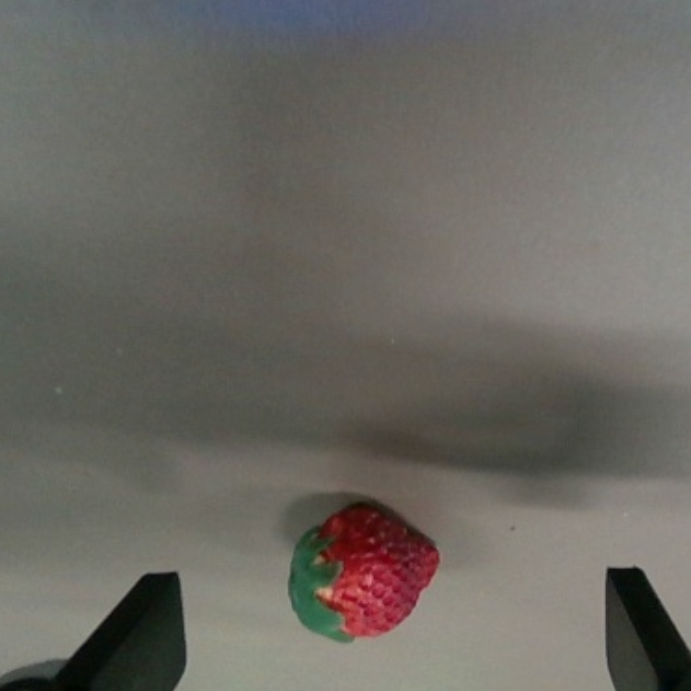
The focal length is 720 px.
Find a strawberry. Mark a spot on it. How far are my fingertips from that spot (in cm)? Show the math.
Where the fingertips would meet: at (395, 582), depth ≈ 16.4 cm
Strawberry: at (361, 569), depth ≈ 17.7 cm
Ahead = object depth − fingertip depth = 17.7 − 16.4 = 1.3 cm
Right of the fingertips ≈ -0.9 cm
Down from the fingertips ≈ 0.1 cm
Total distance = √(ahead² + right² + down²) = √(1.3² + (-0.9)² + 0.1²) = 1.6 cm
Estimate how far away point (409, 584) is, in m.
0.184
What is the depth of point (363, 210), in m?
0.137
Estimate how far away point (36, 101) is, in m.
0.128
